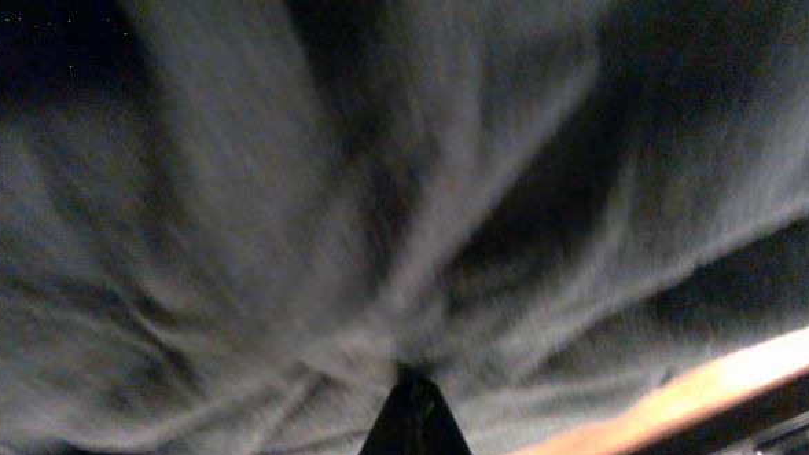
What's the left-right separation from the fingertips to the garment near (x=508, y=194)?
Right 0.016 metres
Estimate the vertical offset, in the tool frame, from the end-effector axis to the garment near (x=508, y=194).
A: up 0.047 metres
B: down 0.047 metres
A
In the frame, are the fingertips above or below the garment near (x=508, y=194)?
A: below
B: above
A
